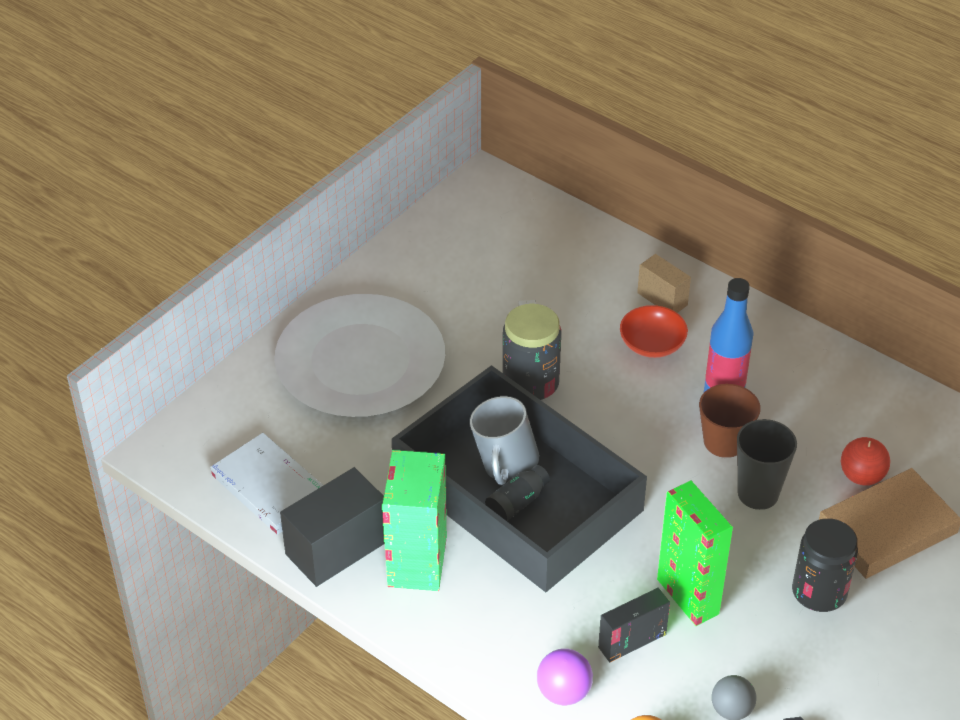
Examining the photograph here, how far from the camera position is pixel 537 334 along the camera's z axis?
8.682ft

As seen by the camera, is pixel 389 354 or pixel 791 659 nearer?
pixel 791 659

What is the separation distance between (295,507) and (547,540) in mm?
353

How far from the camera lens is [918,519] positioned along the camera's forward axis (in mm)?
2536

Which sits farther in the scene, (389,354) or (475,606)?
(389,354)

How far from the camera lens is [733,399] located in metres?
2.66

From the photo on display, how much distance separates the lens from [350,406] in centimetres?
270.8

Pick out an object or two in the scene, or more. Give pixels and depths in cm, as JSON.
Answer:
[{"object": "bottle", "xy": [731, 339], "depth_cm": 261.1}]

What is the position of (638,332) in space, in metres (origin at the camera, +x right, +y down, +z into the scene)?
(0.243, -0.042, 2.824)

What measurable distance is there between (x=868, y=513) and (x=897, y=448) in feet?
0.54

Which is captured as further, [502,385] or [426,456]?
[502,385]

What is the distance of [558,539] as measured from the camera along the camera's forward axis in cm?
254.9

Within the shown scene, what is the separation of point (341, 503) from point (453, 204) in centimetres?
73.1

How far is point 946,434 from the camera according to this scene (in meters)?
2.69

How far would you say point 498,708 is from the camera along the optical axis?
2363mm

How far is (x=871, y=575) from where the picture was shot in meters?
2.51

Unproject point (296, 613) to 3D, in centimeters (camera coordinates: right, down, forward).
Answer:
(-33.6, 46.4, 337.2)

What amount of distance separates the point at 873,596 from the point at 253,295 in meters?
1.01
